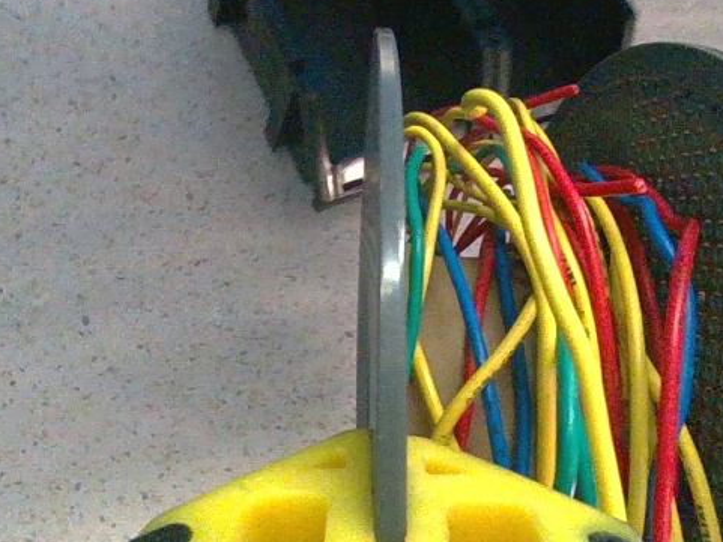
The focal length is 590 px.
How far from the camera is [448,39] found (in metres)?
0.35

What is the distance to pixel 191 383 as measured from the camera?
30.2cm

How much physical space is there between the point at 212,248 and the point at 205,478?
0.12 m

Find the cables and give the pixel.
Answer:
[546, 284]

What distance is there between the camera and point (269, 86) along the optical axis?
0.34m

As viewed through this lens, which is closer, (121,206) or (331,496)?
(331,496)

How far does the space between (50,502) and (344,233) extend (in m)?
0.20

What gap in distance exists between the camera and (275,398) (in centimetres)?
31.1

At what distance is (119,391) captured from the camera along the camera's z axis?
0.955 feet

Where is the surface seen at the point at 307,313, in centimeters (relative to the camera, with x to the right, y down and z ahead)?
(-3.0, 2.3, 33.0)

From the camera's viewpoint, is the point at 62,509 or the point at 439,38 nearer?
the point at 62,509

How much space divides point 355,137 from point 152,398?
191 mm

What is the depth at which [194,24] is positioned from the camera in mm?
362

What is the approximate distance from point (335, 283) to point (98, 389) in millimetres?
134

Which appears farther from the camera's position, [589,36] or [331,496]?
[589,36]

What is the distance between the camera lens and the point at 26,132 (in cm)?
31.4

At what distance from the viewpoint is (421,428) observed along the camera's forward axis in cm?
14.7

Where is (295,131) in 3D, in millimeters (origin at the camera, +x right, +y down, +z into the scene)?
(-37, -80, 333)
